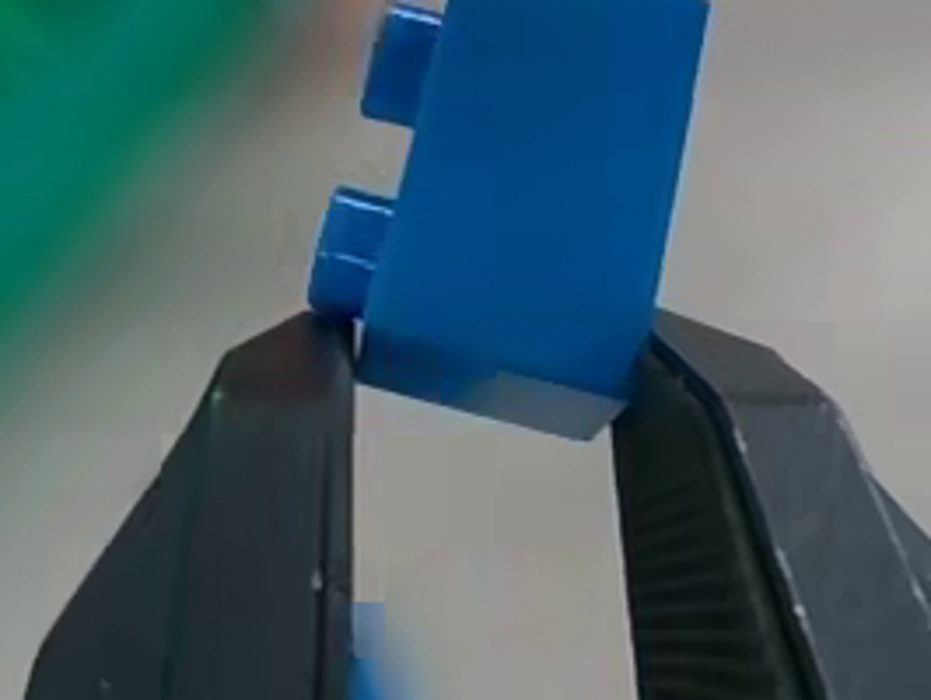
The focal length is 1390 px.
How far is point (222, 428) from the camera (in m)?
0.08
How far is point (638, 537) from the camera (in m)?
0.09
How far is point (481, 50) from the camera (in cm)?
10.0
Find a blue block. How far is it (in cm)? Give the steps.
Position in the image: (530, 176)
Edges: (406, 161), (671, 227)
Size in pixels = √((671 - 406)² + (227 - 161)²) = 273 px
Actual size ≈ 1.9 cm
Depth = focal length · actual size / size in pixels = 1390 · 1.9 / 273 = 9.7 cm
